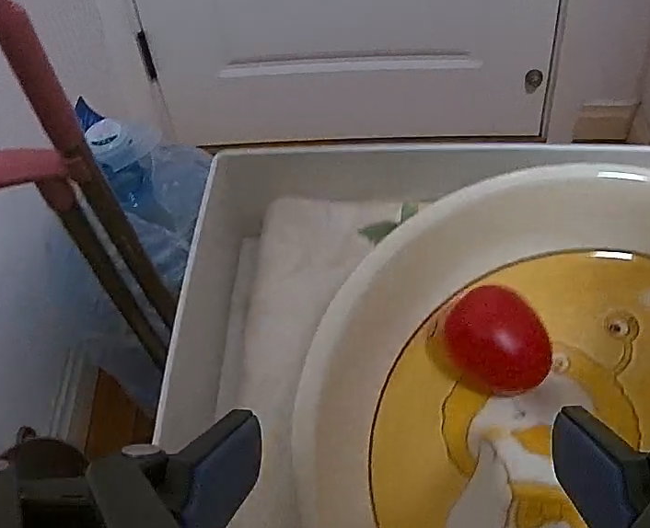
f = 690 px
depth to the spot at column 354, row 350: 20.1 cm
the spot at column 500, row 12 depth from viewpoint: 111.6 cm
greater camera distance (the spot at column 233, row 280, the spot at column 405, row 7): the spot at column 405, row 7
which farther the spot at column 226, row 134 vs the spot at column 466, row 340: the spot at column 226, row 134
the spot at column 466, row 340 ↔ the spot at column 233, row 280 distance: 8.5 cm
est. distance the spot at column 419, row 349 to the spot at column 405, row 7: 102.8 cm
